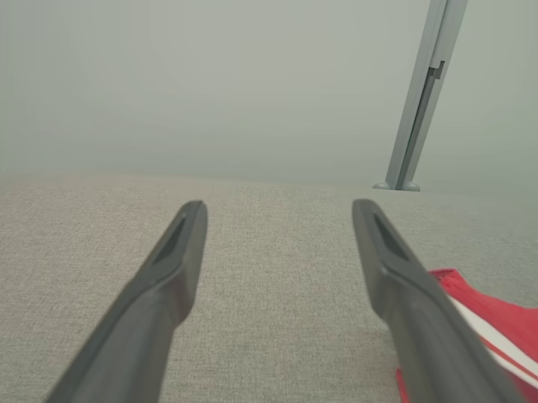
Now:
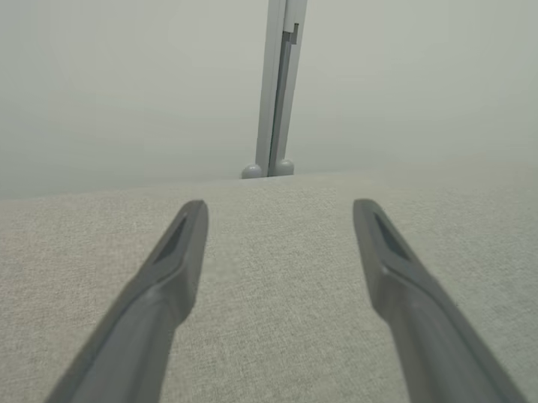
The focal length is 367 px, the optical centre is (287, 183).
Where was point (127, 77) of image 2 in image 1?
[295, 98]
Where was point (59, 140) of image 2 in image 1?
[236, 142]
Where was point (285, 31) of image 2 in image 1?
[431, 67]
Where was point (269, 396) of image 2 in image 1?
hidden
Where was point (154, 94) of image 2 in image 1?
[312, 113]
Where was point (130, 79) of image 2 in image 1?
[296, 99]
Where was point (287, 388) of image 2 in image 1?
hidden
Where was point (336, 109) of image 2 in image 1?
[470, 140]
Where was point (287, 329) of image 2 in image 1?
hidden
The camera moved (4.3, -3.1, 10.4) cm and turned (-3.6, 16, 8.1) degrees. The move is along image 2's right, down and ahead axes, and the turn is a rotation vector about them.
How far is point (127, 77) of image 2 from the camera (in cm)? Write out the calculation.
In image 1: (295, 98)
Lens distortion: small
Without the rotation = (295, 98) rotated by (3.6, -16, -8.1) degrees = (175, 77)
Shift in x = 175 - 127 = 48 px
Pixels from centre = 175 - 287 = -112 px
Depth = (focal length * move right - pixels from centre * move ahead) / shift = (367 * 4.3 - (-112) * 10.4) / 48 = (1578.1 - (-1164.8)) / 48 = 2742.9 / 48 = 57.1 cm
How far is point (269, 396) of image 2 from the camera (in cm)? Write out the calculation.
In image 1: hidden, so can't triangulate
Depth by eye ~ 18.3 cm
